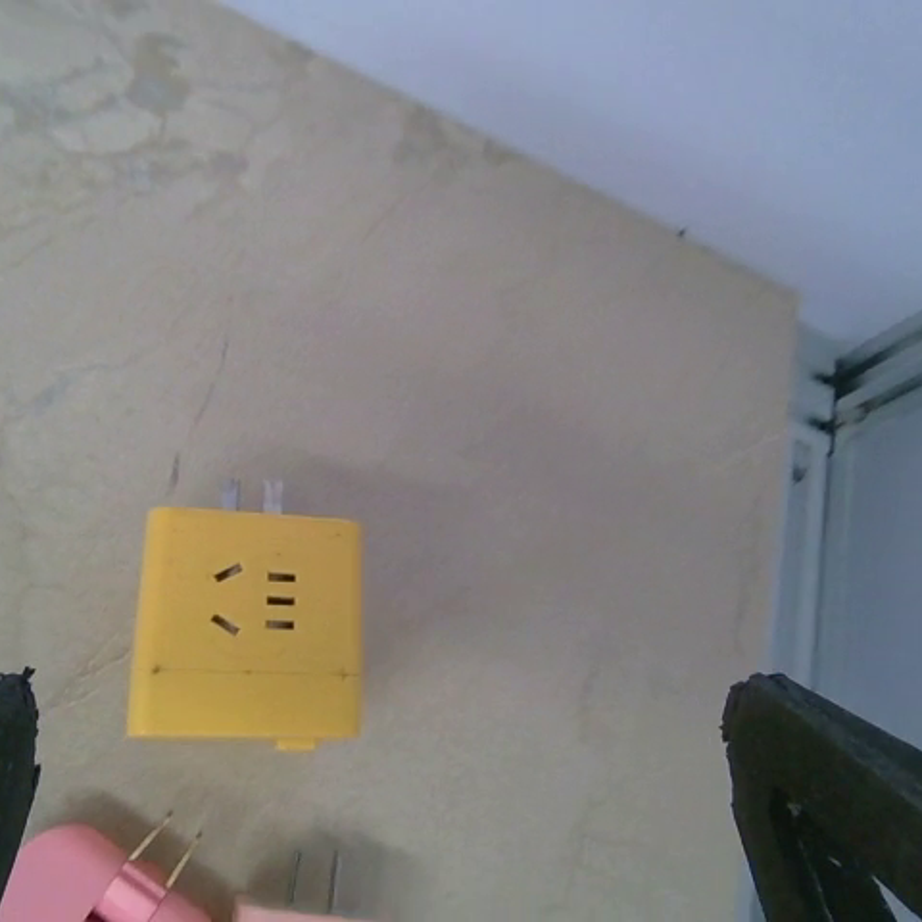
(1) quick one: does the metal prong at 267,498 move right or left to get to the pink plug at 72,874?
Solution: left
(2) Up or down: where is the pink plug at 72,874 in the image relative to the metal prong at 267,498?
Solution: down
